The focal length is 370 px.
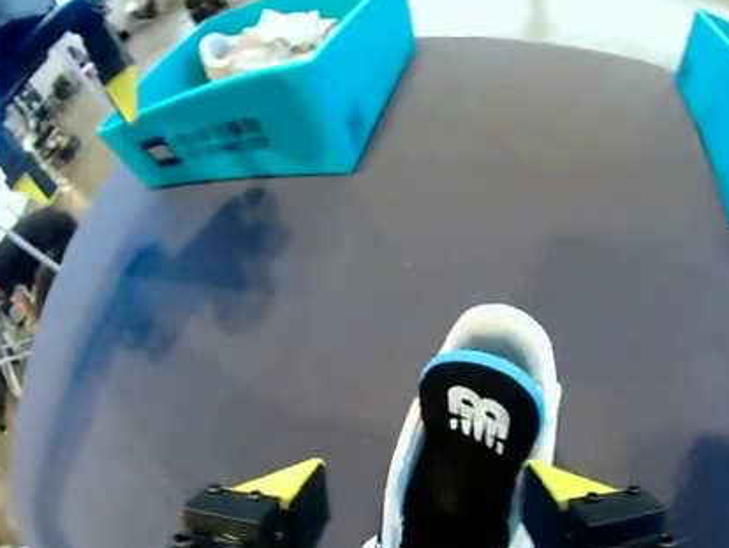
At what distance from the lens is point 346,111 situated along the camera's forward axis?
34.2cm

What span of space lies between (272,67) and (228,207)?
18.8cm

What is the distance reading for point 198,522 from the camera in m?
0.077

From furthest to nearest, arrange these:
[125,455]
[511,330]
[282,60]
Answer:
[282,60]
[125,455]
[511,330]

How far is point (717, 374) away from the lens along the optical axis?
0.620 ft

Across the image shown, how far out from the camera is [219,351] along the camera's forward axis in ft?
1.074

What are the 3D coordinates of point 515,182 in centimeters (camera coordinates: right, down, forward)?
(13.9, -9.1, 32.6)

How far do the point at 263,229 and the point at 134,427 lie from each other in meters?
0.254

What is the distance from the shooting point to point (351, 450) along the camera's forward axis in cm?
25.2

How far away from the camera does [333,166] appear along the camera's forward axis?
380mm

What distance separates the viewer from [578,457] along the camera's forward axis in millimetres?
202

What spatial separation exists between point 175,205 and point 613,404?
1.790 ft

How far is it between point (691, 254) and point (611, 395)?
6.50 inches

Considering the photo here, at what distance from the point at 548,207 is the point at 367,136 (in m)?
0.210

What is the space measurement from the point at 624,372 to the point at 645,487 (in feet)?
0.298

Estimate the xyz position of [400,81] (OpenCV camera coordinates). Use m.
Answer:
(0.038, -0.262, 0.455)

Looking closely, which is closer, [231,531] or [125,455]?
[231,531]

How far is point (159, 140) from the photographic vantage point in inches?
15.54

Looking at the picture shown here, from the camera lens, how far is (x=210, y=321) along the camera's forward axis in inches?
13.65

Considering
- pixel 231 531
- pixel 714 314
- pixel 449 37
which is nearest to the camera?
pixel 231 531

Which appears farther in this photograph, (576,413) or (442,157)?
(442,157)

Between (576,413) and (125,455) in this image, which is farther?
(125,455)

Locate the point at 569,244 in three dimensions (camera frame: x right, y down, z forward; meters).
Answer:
(0.172, -0.030, 0.281)
